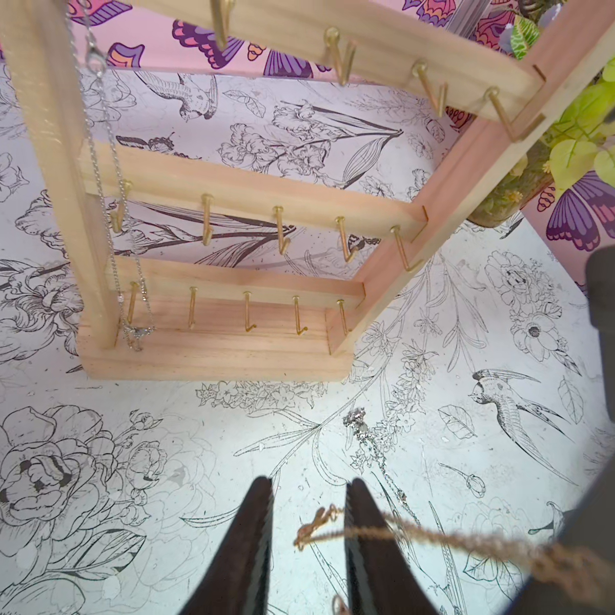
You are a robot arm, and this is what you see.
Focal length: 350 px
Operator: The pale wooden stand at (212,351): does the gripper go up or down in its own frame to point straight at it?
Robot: down
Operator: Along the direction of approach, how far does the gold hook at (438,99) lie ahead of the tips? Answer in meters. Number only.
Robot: 0.113
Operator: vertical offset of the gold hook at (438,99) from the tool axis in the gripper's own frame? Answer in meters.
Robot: up 0.094
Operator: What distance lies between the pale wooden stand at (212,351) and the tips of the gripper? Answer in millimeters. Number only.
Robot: 231
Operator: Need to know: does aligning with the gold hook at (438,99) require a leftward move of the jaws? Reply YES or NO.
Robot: NO
